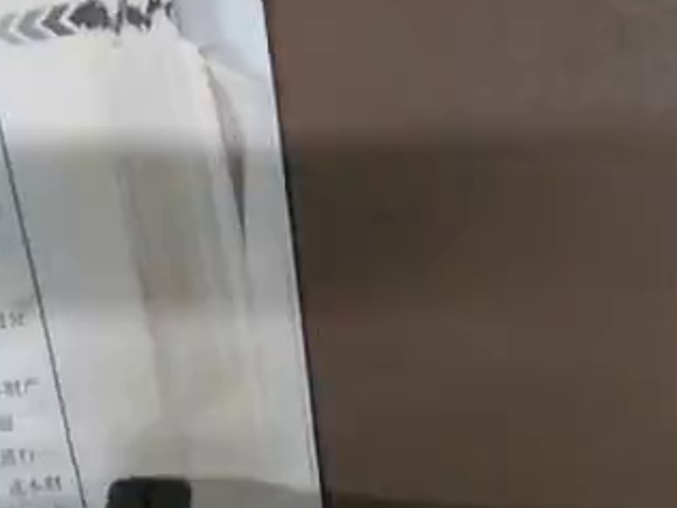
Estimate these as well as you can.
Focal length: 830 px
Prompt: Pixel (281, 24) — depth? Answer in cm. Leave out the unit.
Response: 14.3

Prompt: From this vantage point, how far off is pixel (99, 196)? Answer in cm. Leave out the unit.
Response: 13.9

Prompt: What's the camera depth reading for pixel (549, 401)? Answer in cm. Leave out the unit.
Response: 14.6

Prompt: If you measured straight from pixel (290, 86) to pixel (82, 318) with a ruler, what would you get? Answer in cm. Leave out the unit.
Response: 5.5

